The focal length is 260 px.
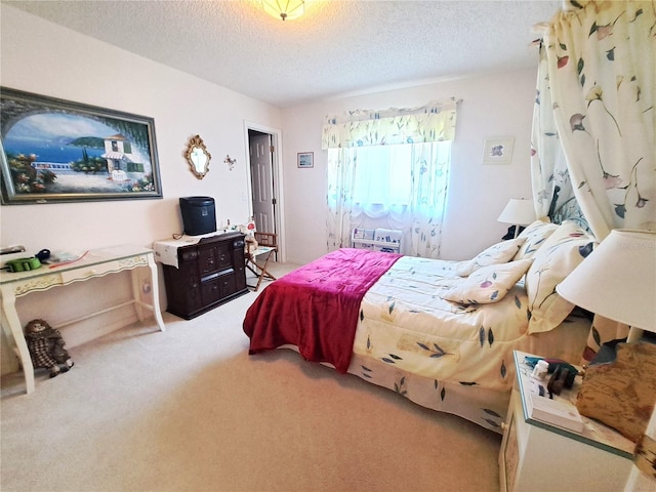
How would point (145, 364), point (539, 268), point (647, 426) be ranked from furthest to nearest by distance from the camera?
point (145, 364) → point (539, 268) → point (647, 426)

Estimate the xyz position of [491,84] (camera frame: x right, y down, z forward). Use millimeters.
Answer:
(1814, -1791, 2896)

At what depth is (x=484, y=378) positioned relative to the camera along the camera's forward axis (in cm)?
136

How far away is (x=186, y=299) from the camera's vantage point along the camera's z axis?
8.87 ft

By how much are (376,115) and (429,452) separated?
3500 millimetres

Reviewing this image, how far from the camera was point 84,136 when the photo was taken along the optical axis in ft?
7.16

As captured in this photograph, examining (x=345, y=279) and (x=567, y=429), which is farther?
(x=345, y=279)

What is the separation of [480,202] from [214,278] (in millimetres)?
3245

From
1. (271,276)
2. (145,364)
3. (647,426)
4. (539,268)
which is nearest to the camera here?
(647,426)

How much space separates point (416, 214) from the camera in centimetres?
345

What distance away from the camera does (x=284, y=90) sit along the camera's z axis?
11.1ft

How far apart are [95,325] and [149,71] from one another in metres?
2.47

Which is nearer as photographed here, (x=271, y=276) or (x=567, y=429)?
(x=567, y=429)

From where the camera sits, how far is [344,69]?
2.76m

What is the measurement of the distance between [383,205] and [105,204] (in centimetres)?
310

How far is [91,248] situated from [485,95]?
428cm

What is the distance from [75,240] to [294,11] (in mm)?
2481

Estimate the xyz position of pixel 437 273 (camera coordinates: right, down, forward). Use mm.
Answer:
(946, 235, 2262)

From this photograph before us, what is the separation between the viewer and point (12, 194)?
1.88 meters

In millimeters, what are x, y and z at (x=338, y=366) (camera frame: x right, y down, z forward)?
(73, 817, 1771)

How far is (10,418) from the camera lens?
5.07 ft

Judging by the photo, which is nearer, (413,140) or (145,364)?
(145,364)

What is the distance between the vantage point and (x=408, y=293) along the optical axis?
183 centimetres
